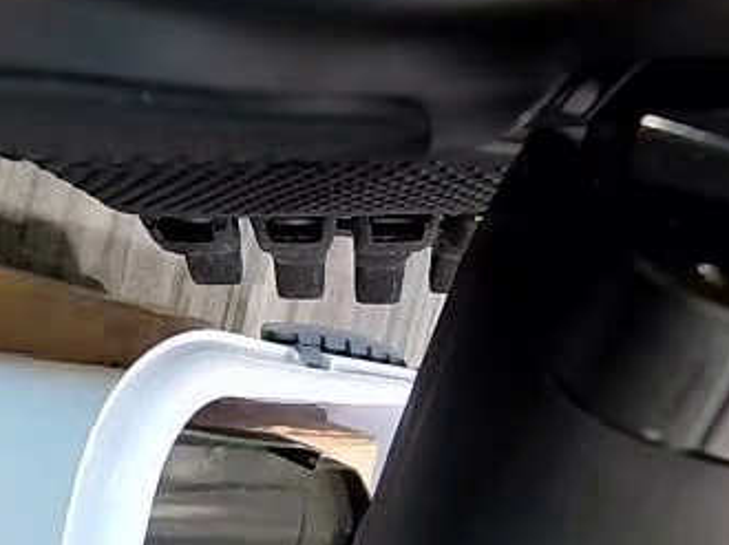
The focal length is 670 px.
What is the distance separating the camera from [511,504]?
0.064 meters

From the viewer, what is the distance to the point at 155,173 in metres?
0.091

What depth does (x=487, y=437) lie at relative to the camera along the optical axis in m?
0.064

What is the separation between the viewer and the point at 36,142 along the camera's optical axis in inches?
2.70

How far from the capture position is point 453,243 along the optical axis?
0.497 ft

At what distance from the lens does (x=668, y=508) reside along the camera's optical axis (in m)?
0.060

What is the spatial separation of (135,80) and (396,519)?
52 millimetres

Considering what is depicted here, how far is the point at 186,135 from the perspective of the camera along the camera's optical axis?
65mm

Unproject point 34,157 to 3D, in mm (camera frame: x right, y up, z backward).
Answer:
(-36, 12, -73)

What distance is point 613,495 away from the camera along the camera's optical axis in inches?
2.38

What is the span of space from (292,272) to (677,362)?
126 millimetres

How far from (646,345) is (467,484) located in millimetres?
23

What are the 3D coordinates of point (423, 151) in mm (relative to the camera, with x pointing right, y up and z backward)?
(5, 11, -66)

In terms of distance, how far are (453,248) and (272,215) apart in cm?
5.8

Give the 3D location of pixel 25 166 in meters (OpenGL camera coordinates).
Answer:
(-0.344, 0.104, -0.683)

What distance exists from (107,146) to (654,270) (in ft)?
0.174

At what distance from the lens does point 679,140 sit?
0.059m

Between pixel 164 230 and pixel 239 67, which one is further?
pixel 164 230
